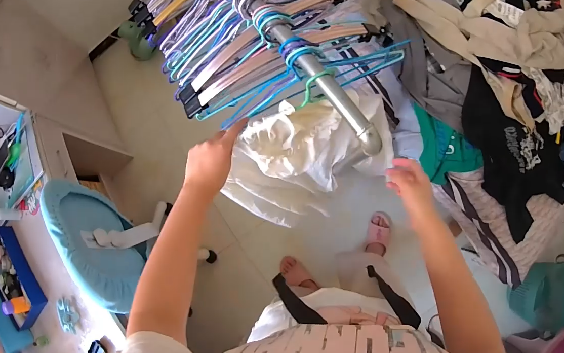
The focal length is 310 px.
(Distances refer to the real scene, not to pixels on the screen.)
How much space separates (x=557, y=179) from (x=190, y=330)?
1.656 metres

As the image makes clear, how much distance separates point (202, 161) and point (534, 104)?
85.7 centimetres

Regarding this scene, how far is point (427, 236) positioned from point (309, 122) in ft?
0.928

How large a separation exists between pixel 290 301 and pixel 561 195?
3.064 ft

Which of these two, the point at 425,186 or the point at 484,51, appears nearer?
the point at 425,186

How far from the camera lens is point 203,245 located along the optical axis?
1.254 m

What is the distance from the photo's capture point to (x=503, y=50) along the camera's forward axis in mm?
586

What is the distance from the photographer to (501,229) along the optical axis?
774 millimetres

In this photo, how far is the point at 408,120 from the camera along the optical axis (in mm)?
886

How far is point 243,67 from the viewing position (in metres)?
0.519

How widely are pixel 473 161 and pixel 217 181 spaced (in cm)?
71.4

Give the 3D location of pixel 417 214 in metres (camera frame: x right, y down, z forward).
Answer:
(0.200, 0.057, 0.430)

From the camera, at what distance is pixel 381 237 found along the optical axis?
4.086ft

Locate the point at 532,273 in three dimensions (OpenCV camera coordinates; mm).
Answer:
(1039, 415, 946)

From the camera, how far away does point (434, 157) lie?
0.856 m

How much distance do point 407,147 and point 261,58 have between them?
0.625 m

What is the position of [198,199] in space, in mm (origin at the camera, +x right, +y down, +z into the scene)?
(-125, 34, 454)

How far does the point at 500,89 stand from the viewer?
2.165ft

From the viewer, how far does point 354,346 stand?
0.868ft
